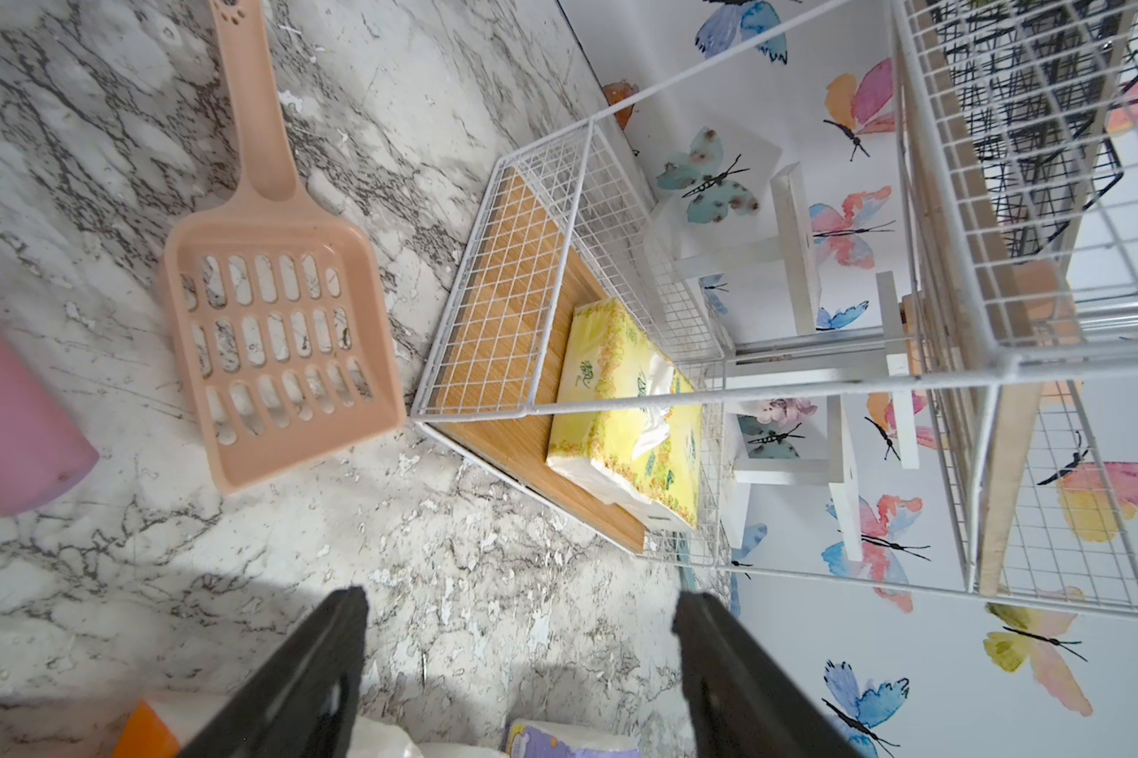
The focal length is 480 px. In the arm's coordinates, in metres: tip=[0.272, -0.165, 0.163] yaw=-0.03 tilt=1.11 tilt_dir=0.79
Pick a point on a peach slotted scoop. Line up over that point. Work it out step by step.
Peach slotted scoop: pixel (275, 322)
Spot straight below the gripper: (200, 548)
Error right in the image: about 0.013 m
Error up in the image: about 0.085 m
Image right, in the arm's axes = (cos(yaw), sin(yaw)) = (cos(-0.03), sin(-0.03)) = (1.000, -0.030)
Image up, in the arm's axes = (-sin(yaw), cos(yaw)) = (0.030, 1.000)
Move = error right * image right + error up * image up = 0.013 * (1.000, -0.030) + 0.085 * (0.030, 1.000) = (0.016, 0.085) m
Target = tip + move = (0.272, -0.165) + (0.016, 0.085) = (0.288, -0.080) m
Distance to move = sqrt(0.016^2 + 0.085^2) = 0.086 m
Lined up before the move (within 0.02 m)? 0.086 >= 0.02, so no
